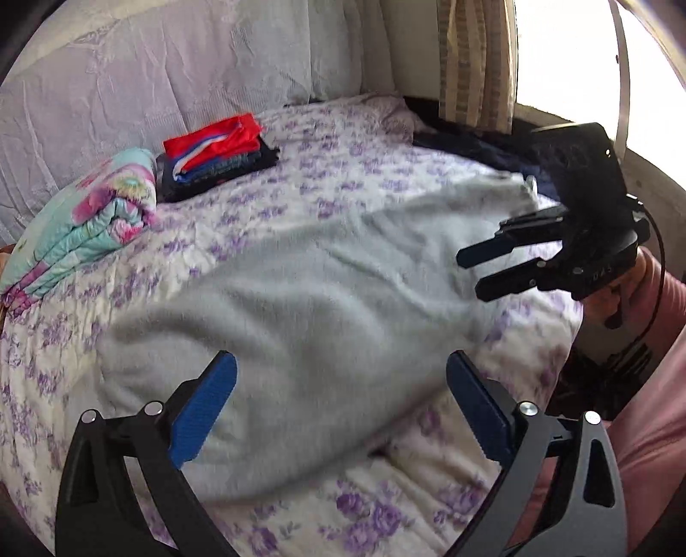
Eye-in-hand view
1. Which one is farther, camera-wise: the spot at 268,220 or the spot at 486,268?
Of the spot at 268,220 and the spot at 486,268, the more distant from the viewpoint is the spot at 268,220.
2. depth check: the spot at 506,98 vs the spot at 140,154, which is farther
Of the spot at 506,98 and the spot at 140,154, the more remote from the camera is the spot at 506,98.
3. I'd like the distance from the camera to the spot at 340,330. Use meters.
The spot at 340,330 sits 0.212 m from the camera.
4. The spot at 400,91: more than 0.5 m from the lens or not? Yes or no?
Yes
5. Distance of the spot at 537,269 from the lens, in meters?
The spot at 537,269 appears at a camera distance of 0.137 m.
